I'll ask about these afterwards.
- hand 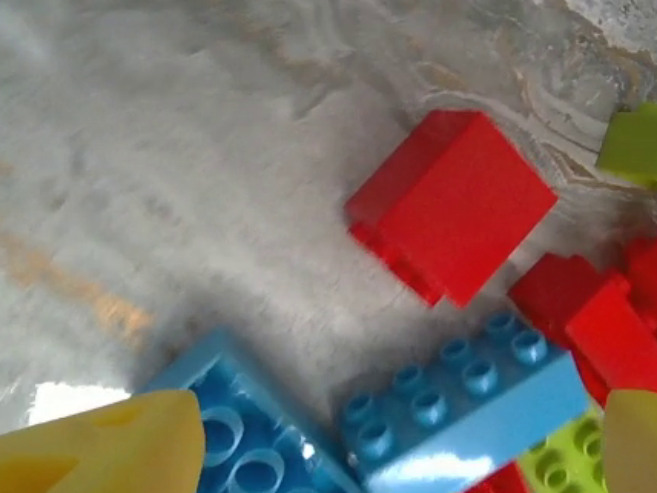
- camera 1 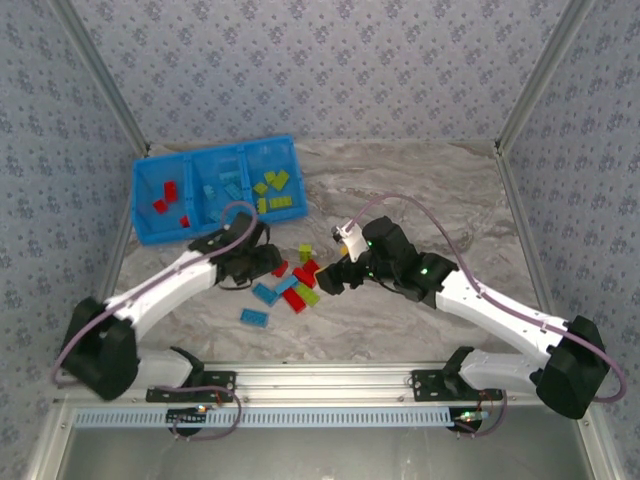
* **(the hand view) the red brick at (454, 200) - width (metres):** 0.04
